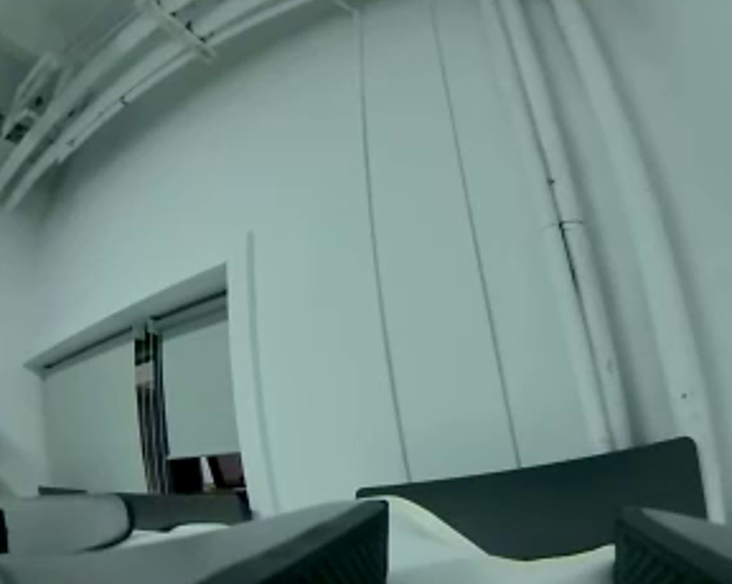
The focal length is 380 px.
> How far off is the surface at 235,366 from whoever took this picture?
Approximately 132.0 centimetres
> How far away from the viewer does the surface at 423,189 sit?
Approximately 113.5 centimetres
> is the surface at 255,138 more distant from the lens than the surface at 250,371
Yes
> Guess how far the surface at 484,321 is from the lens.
Approximately 96.1 centimetres
